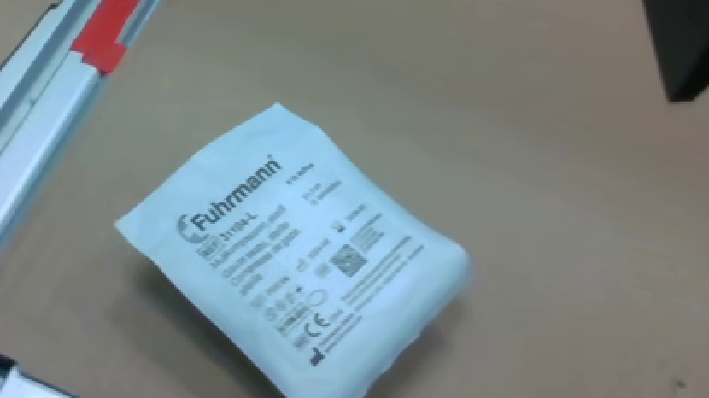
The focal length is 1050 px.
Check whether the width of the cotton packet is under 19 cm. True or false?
True

